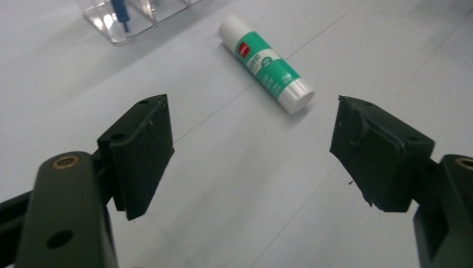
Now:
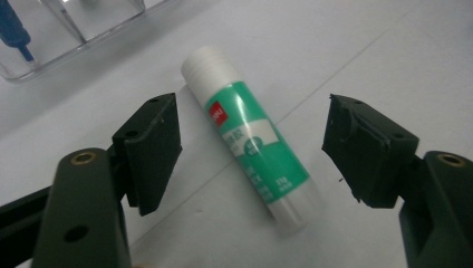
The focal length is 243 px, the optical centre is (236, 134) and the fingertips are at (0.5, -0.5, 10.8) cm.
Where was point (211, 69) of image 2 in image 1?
[237, 26]
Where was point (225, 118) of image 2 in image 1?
[248, 51]
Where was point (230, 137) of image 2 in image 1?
[252, 60]
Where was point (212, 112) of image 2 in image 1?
[240, 50]
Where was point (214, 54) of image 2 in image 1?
[239, 18]
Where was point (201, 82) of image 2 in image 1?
[232, 35]
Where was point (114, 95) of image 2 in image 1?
[176, 51]
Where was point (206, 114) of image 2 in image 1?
[236, 54]
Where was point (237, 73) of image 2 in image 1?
[253, 28]
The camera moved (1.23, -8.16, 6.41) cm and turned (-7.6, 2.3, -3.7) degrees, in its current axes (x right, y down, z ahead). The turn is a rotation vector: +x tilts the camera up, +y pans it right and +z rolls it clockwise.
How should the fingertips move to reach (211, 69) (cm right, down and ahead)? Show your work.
Same point in image 1: (237, 26)
Lens distortion: small
Without the rotation = (237, 26) rotated by (7.6, -2.3, 3.7) degrees = (236, -15)
Parallax in y = -15 - 69 = -84 px
Pixels from centre = -15 - 134 = -149 px
Depth = (focal length * move down - pixels from centre * move ahead) / parallax = (243 * (-8.16) - (-149) * 6.41) / (-84) = (-1982.88 - (-955.09)) / (-84) = -1027.79 / (-84) = 12.2 cm
Right of the camera = (x - centre x) * depth / focal length = (211 - 236) * 12.2 / 243 = -1.3 cm
Down from the camera = (y - centre y) * depth / focal length = (69 - 134) * 12.2 / 243 = -3.3 cm
Offset = (right, down, depth) - fingertips = (-1.3, -3.3, 12.2) - (0.5, -0.5, 10.8) = (-1.8, -2.8, 1.4) cm
Between the fingers? no
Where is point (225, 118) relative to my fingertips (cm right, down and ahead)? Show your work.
Same point in image 1: (248, 51)
Lens distortion: small
Without the rotation = (248, 51) rotated by (7.6, -2.3, 3.7) degrees = (245, 14)
Parallax in y = 14 - 118 = -104 px
Pixels from centre = 14 - 134 = -120 px
Depth = (focal length * move down - pixels from centre * move ahead) / parallax = (243 * (-8.16) - (-120) * 6.41) / (-104) = (-1982.88 - (-769.2)) / (-104) = -1213.68 / (-104) = 11.7 cm
Right of the camera = (x - centre x) * depth / focal length = (225 - 236) * 11.7 / 243 = -0.5 cm
Down from the camera = (y - centre y) * depth / focal length = (118 - 134) * 11.7 / 243 = -0.8 cm
Offset = (right, down, depth) - fingertips = (-0.5, -0.8, 11.7) - (0.5, -0.5, 10.8) = (-1.0, -0.3, 0.9) cm
Between the fingers? maybe
